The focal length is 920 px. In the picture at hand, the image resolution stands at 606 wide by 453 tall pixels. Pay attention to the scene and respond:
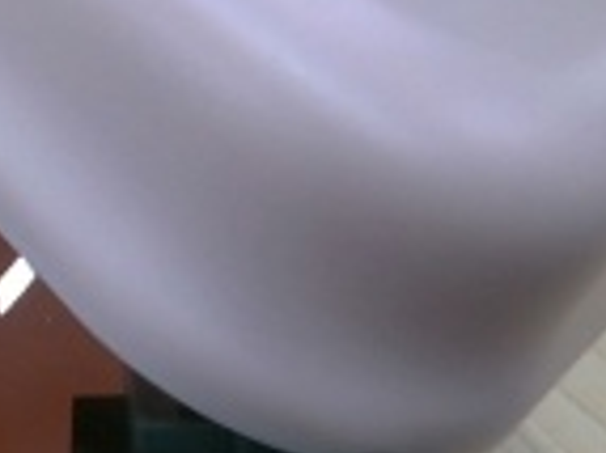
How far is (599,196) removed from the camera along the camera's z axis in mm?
74

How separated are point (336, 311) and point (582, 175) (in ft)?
0.068

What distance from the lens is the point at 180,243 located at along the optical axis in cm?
7.9

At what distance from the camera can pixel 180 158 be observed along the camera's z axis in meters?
0.077

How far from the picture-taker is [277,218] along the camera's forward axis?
0.244 feet

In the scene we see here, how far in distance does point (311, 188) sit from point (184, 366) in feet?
0.071

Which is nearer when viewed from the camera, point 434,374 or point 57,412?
point 434,374

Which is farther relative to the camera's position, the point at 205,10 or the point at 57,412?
the point at 57,412

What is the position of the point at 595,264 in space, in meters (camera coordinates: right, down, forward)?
(0.022, 0.003, 0.078)

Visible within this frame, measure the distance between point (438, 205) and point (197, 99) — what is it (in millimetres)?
20

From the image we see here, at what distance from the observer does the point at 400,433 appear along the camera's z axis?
8.5 centimetres

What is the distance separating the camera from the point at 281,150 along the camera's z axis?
72 mm

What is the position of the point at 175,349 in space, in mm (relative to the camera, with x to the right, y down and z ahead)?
(-12, 11, 82)

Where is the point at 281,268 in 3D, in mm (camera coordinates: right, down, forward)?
(-2, 4, 76)

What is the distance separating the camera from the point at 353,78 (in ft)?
0.235

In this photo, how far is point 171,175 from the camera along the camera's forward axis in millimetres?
78

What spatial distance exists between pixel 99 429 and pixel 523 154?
46 millimetres

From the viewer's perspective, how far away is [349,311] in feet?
0.254

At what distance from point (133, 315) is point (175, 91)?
2.1 cm
